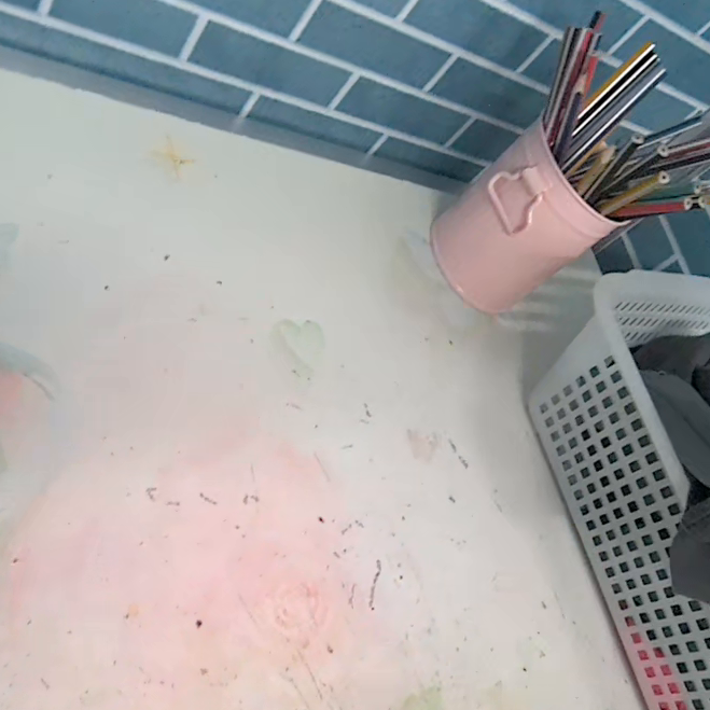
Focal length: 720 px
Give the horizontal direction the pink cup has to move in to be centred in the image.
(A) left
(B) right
(A)
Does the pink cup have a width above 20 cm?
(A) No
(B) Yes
(A)
